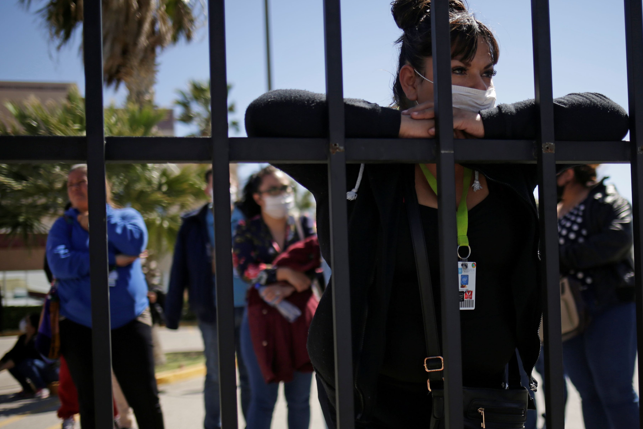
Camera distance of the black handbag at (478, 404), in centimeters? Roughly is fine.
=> About 162 cm.
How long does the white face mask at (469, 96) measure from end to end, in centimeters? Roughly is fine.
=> About 19 cm.
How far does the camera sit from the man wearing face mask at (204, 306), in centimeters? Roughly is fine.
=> About 413 cm.
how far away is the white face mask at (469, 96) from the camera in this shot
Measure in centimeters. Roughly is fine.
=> About 172 cm.
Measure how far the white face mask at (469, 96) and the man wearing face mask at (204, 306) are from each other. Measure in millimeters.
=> About 2792 mm.
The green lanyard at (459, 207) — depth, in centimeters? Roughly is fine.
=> About 172 cm.
